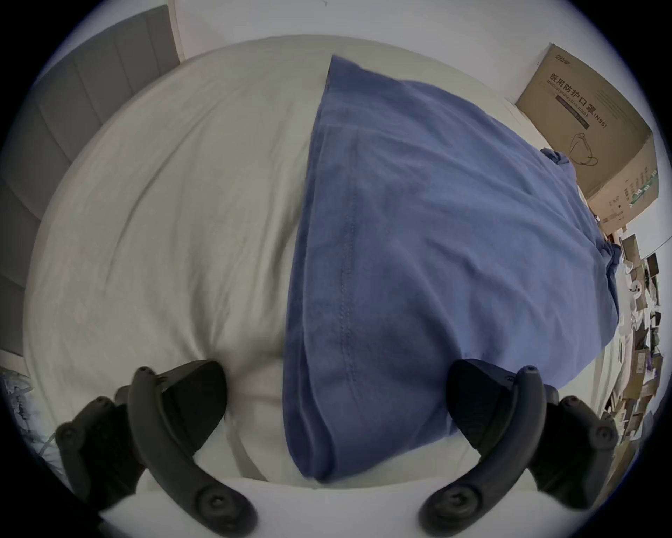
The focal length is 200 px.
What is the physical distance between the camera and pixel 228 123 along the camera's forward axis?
0.374ft

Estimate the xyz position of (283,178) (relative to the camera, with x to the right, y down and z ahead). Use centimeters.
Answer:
(-3.0, -5.2, 10.2)

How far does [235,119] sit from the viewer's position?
116 millimetres

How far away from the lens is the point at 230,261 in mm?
94

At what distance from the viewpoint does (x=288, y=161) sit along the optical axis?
0.10m

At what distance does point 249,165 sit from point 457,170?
0.15m

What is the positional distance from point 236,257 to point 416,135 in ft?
0.51

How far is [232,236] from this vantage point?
0.308 feet

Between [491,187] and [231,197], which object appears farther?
[491,187]

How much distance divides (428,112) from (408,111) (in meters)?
0.02

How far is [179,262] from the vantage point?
0.09 m

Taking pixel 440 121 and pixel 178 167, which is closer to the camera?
pixel 178 167

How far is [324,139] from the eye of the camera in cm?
11.5

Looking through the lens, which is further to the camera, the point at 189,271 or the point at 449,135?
the point at 449,135

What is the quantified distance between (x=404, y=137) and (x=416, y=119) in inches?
1.47

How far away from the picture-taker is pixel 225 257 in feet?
0.30

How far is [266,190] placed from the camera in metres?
0.10

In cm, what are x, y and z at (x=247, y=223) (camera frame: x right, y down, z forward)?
(-4.6, -2.4, 9.6)

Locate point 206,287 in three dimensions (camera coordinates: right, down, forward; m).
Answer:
(-0.068, 0.009, 0.090)

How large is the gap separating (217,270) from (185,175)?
7.1 centimetres

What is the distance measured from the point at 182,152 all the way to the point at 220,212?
0.255 ft
